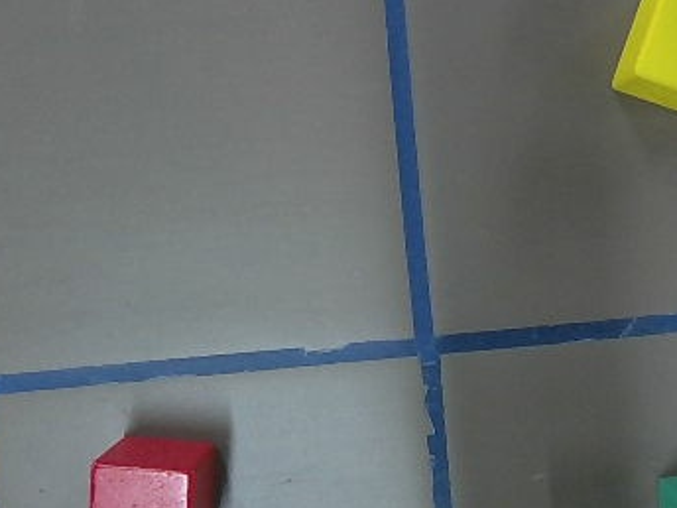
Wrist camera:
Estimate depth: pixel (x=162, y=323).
It's roughly 472 millimetres from the lens.
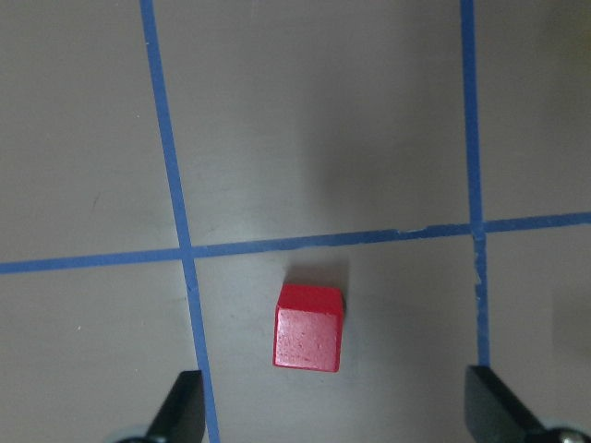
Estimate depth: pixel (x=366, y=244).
It's roughly 347 millimetres from the lens.
